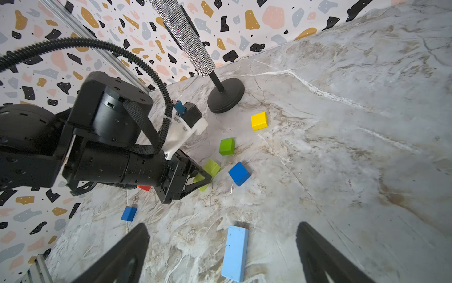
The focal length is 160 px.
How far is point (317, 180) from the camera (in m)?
0.232
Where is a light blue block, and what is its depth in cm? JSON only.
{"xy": [233, 271], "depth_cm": 21.4}
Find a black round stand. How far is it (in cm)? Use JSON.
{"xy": [225, 96], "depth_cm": 42.7}
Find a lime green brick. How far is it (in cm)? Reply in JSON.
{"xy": [211, 167], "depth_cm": 32.9}
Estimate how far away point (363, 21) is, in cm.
33.9
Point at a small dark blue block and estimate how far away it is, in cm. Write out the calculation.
Pixel: (239, 174)
Edges: (233, 167), (245, 181)
Span in the image = √((245 − 233)² + (181 − 167)²) = 18 px
Physical span ≈ 3.3 cm
Distance from the camera = focal length × physical span ÷ span in the image = 160 × 3.3 ÷ 18 = 29.3 cm
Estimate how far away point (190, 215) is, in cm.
31.4
